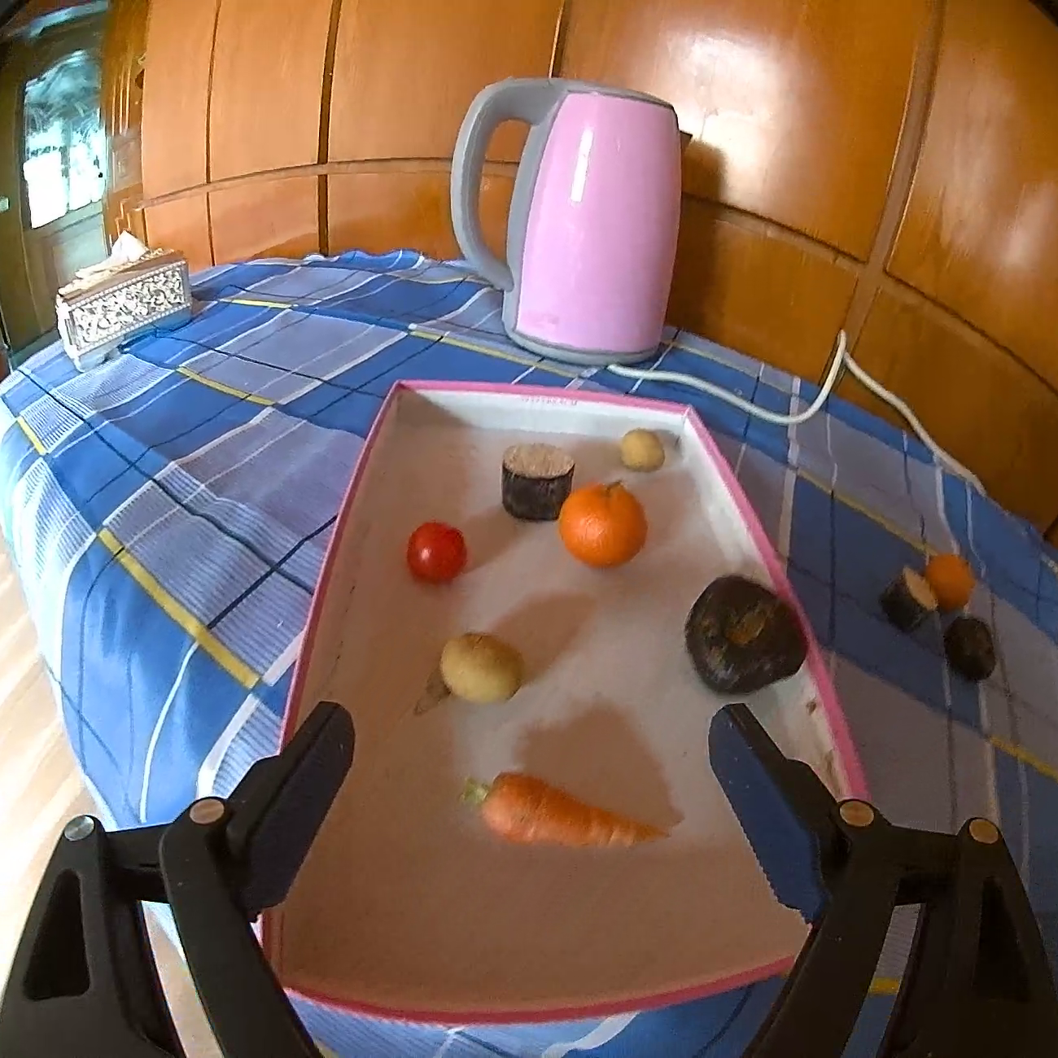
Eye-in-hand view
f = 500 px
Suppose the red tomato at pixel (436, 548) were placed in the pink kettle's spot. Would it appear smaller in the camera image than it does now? yes
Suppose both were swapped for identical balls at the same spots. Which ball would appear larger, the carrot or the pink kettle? the carrot
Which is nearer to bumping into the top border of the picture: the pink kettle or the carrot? the pink kettle
